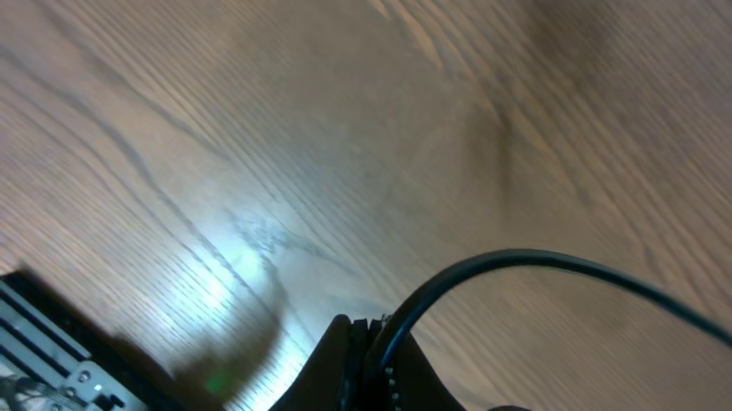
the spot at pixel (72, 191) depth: 328 millimeters.
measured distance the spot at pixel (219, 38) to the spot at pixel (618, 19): 340 millimeters.
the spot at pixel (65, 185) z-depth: 328 millimeters.
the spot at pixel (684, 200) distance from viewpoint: 326 millimeters.
